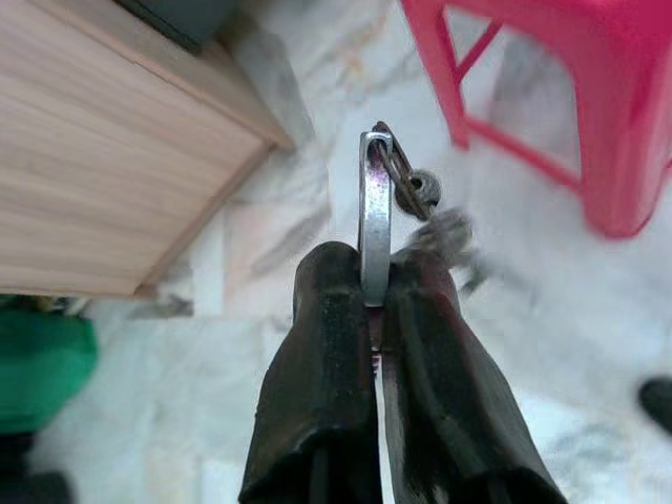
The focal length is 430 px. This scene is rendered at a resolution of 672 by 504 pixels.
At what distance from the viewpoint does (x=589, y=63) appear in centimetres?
31.6

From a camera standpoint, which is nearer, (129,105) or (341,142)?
(129,105)

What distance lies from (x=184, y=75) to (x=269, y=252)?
40.4 centimetres

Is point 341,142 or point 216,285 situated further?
point 216,285

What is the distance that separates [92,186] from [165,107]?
211 mm

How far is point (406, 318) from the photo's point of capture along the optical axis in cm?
7.0

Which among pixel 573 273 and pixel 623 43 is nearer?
pixel 623 43

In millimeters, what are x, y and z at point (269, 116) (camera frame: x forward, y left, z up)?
(986, 168, 323)

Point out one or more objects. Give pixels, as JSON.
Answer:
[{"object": "flat silver key ring", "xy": [375, 215]}]

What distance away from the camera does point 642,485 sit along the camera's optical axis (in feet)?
1.902

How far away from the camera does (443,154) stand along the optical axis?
0.797m

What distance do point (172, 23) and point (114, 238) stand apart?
17.92 inches

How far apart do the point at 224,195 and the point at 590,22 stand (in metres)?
0.853

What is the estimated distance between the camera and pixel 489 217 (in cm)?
73.3

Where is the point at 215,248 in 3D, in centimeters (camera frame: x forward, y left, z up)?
(107.4, 31.7, 1.7)

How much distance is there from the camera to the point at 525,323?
68.2 centimetres

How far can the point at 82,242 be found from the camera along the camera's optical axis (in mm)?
881

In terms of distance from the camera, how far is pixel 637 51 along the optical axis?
289 millimetres
